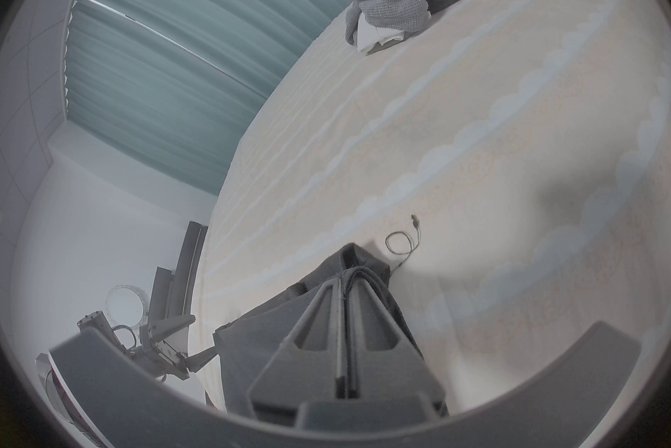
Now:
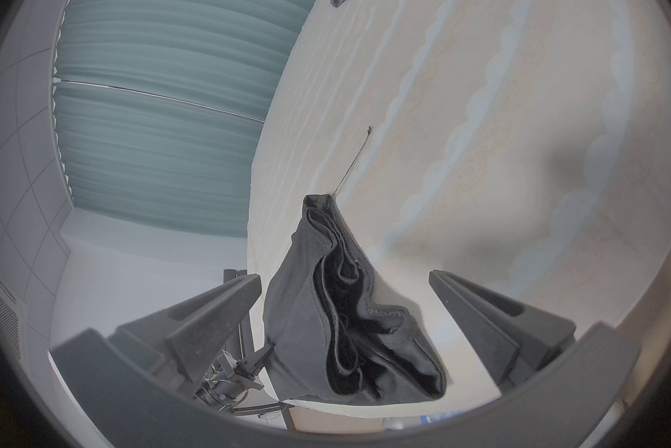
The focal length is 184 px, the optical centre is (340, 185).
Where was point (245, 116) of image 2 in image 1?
[248, 86]
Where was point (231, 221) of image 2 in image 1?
[212, 178]
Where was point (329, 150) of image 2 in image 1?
[250, 282]
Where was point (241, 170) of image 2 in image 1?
[232, 135]
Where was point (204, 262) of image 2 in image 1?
[174, 209]
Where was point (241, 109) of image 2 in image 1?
[248, 78]
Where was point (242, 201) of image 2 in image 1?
[226, 163]
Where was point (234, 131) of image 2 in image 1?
[234, 97]
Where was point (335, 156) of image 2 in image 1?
[249, 296]
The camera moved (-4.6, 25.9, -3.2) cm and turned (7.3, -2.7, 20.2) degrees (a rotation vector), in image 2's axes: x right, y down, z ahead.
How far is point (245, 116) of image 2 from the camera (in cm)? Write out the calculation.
In image 1: (248, 86)
Lens distortion: too large to triangulate
Depth ≈ 143.5 cm
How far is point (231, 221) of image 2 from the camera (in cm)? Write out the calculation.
In image 1: (212, 178)
Lens distortion: too large to triangulate
Depth ≈ 208.6 cm
